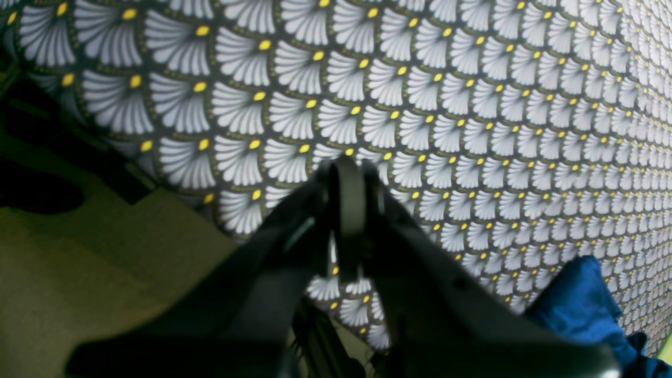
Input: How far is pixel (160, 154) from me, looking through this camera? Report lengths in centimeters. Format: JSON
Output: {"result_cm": 14.4}
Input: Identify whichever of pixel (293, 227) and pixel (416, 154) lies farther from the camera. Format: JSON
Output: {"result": "pixel (416, 154)"}
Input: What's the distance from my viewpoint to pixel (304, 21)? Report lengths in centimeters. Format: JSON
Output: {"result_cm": 15.3}
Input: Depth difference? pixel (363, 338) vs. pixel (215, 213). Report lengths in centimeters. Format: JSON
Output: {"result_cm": 6.9}
